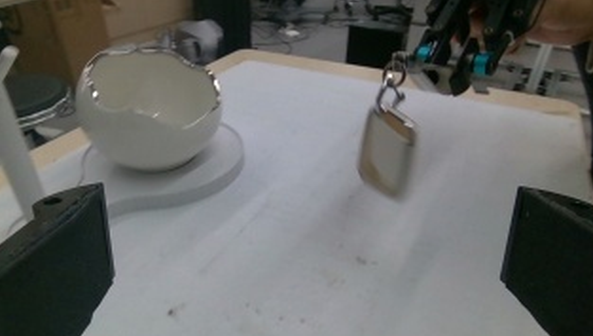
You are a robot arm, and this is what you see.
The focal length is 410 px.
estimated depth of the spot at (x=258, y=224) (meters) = 0.35
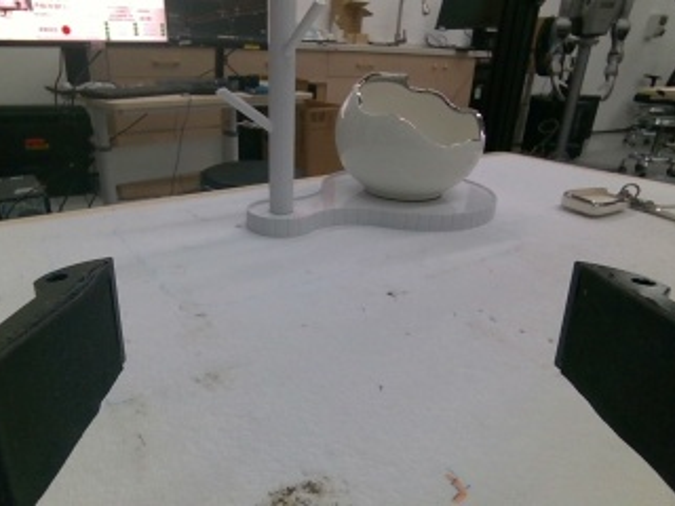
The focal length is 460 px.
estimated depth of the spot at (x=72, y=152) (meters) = 2.14
